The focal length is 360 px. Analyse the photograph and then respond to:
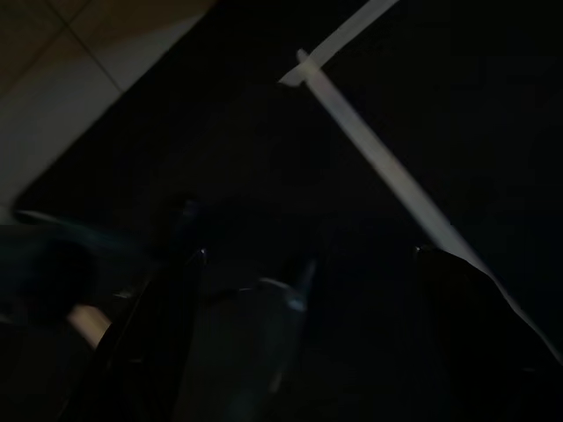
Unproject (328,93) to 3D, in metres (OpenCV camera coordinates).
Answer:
(0.089, -0.210, 0.661)

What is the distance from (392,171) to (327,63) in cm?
23.8

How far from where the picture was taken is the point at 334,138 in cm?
65.2

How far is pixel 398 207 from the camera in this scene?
615 mm

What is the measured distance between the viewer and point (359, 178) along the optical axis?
0.634 m

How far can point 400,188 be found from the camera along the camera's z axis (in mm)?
619

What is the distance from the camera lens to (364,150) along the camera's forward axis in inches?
25.10

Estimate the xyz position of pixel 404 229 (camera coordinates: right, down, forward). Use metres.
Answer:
(0.211, 0.041, 0.606)

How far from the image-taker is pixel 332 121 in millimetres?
654

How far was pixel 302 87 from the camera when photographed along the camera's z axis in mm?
677

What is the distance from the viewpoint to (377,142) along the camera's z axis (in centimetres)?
63.4

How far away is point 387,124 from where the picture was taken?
63.2 cm

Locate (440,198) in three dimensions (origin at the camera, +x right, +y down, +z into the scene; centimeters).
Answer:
(27.3, -1.3, 60.5)

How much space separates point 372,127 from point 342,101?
0.073 m
